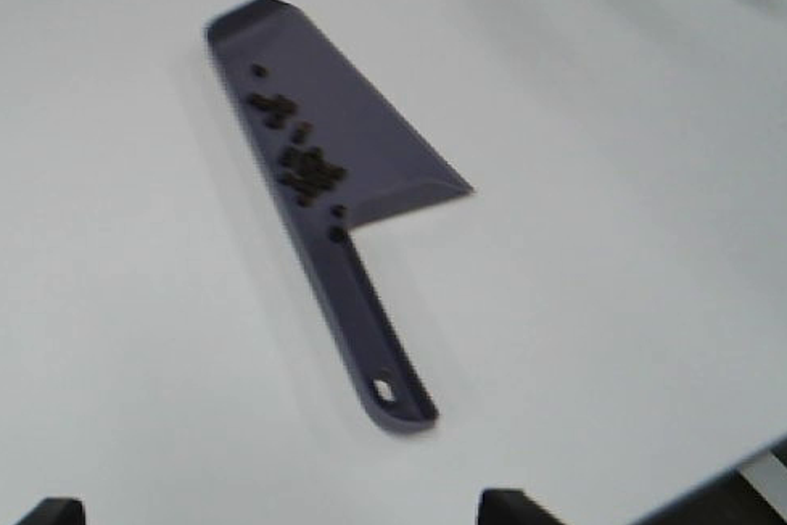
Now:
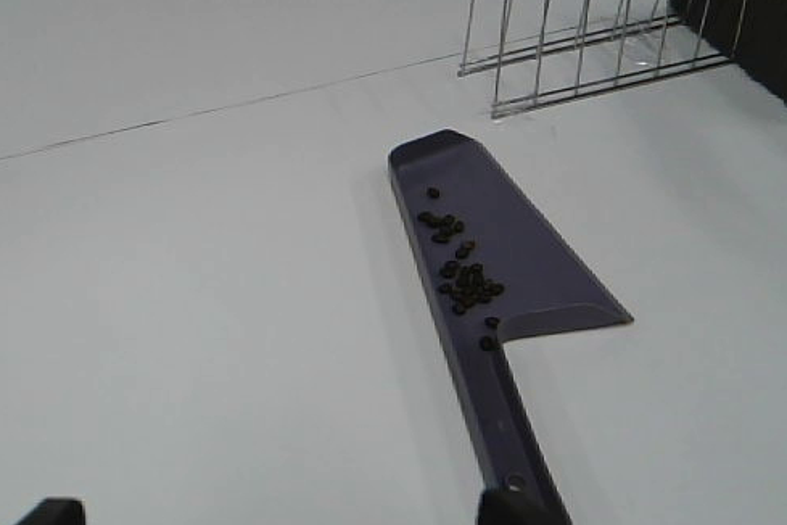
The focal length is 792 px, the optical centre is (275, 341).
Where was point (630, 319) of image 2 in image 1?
[471, 191]
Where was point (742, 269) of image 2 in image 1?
[570, 124]
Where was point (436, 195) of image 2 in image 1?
[263, 73]
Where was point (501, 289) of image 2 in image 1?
[343, 173]
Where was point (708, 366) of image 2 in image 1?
[548, 228]
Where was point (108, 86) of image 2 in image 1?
out of view
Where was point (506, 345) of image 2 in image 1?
[354, 233]
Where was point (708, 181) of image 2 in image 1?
[531, 32]
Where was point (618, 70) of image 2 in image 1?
out of view
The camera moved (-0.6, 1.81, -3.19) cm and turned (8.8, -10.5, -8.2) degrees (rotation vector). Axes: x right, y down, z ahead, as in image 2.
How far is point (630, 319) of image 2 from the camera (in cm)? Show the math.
In image 1: (471, 191)
Lens distortion: small
Corrected for the turn = (471, 191) rotated by (-8.8, 10.5, 8.2) degrees = (642, 350)
Parallax in y = 350 − 319 = 31 px
Pixels from centre = 350 − 341 = 9 px
Depth = (focal length × move down − pixels from centre × move ahead) / parallax = (792 × 1.81 − 9 × (-3.19)) / 31 = (1433.52 − (-28.71)) / 31 = 1462.23 / 31 = 47.2 cm
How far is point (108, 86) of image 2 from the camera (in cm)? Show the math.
In image 1: out of view, so can't triangulate
Depth ≈ 74.1 cm
